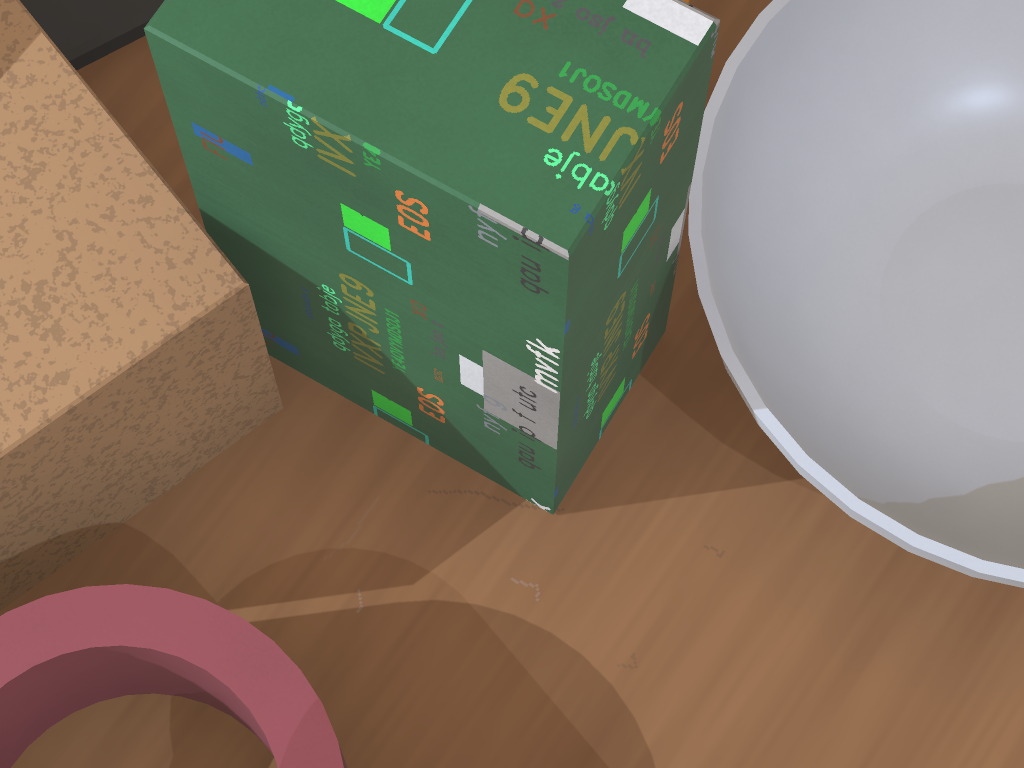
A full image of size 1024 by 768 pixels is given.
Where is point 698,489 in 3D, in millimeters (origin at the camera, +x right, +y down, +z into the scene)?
(47, 26, 554)

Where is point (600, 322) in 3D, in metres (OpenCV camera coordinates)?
(0.019, -0.013, 0.470)

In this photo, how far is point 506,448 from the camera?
52.4 centimetres

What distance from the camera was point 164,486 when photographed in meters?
0.55

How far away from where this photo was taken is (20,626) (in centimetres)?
49.2

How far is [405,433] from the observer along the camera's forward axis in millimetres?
559

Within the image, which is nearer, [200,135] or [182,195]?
[200,135]

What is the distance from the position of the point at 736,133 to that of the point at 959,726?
15.3 cm

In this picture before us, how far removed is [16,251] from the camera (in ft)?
1.60

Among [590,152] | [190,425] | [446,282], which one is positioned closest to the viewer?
[590,152]

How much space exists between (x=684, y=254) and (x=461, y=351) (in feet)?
0.37

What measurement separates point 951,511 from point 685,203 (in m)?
0.11

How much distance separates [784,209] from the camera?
561 millimetres

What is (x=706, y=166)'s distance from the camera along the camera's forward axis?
523 mm

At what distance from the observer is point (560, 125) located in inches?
16.20

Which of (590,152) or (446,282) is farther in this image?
(446,282)

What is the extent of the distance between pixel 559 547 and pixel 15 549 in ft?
0.43
